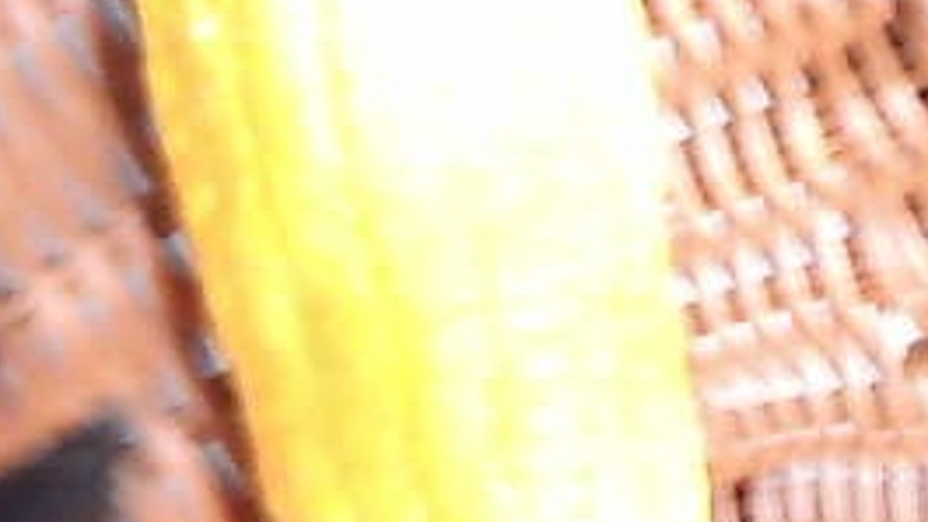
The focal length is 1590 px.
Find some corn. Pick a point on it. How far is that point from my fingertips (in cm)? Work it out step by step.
Where the fingertips would meet: pixel (592, 449), depth ≈ 13.3 cm
Corn: pixel (400, 47), depth ≈ 16.6 cm
Forward = object depth - fingertip depth = 16.6 - 13.3 = 3.3 cm
Right of the fingertips ≈ -2.0 cm
Down from the fingertips ≈ -3.5 cm
Total distance = √(forward² + right² + down²) = √(3.3² + (-2.0)² + (-3.5)²) = 5.2 cm
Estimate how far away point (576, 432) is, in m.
0.18
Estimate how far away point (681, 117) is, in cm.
21.8
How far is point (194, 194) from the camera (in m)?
0.18
